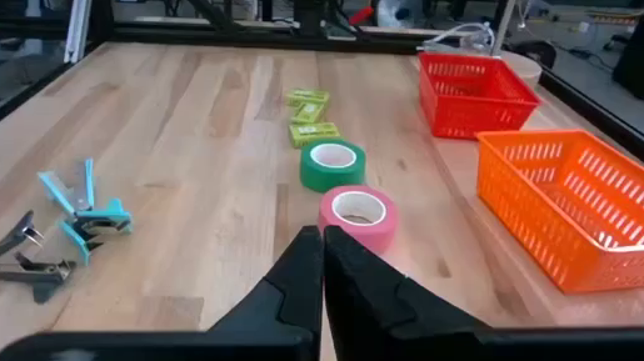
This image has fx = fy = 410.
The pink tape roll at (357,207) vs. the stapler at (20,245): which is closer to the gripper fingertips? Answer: the pink tape roll
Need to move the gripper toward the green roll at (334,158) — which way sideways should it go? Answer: right
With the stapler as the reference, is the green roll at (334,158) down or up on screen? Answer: up
